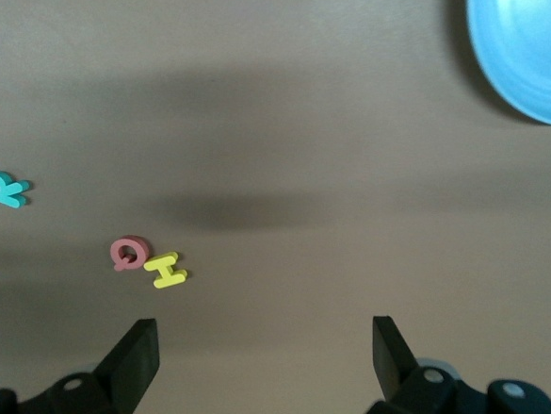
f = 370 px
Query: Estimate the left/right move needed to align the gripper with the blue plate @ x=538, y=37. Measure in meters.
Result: 0.188 m to the right
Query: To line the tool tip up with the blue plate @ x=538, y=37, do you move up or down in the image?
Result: up
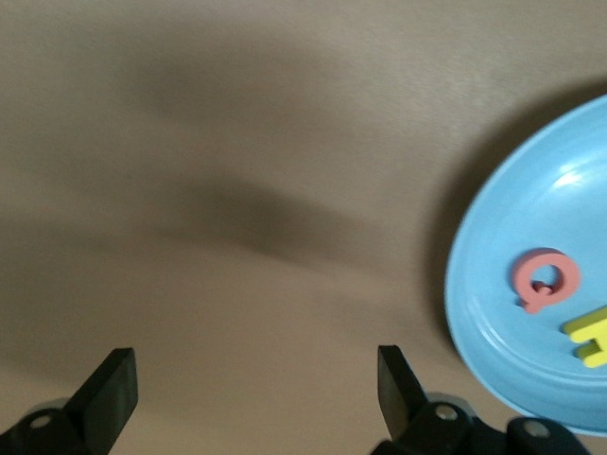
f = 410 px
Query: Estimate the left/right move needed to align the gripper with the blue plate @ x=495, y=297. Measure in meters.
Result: 0.132 m to the right
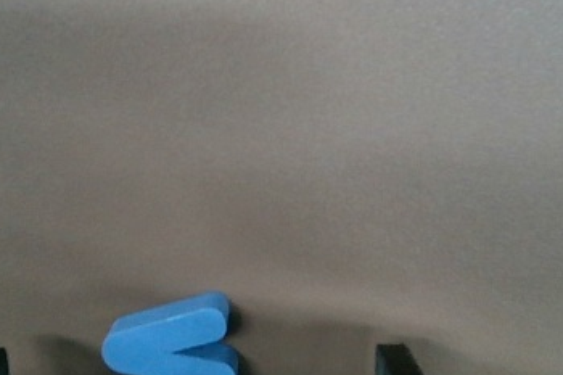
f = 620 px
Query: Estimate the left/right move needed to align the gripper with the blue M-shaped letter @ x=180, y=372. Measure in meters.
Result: 0.002 m to the left
